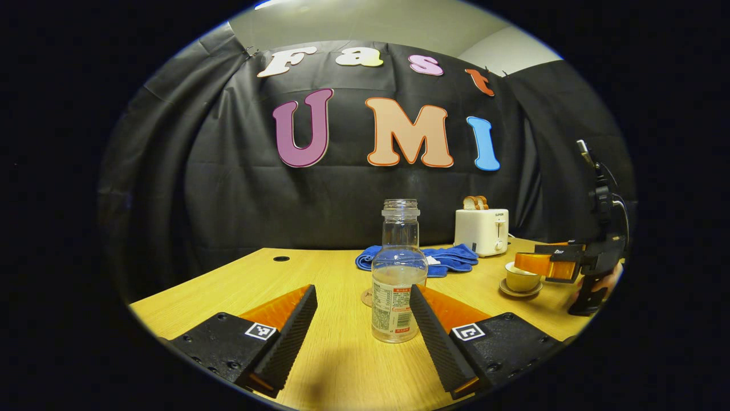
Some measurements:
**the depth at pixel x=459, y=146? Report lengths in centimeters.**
65.7 cm

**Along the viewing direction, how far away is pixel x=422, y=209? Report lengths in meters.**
0.665 m

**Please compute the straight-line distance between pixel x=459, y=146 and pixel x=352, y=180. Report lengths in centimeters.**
48.3 cm

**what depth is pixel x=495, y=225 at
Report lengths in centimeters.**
45.0 cm

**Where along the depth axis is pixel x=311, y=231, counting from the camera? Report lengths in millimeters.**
657 mm

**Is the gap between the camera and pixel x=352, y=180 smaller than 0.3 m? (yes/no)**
No

